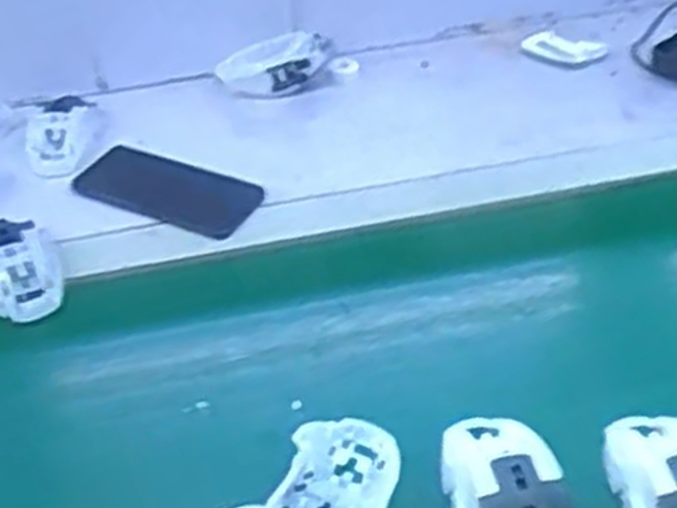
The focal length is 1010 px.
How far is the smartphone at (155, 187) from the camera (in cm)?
88.4
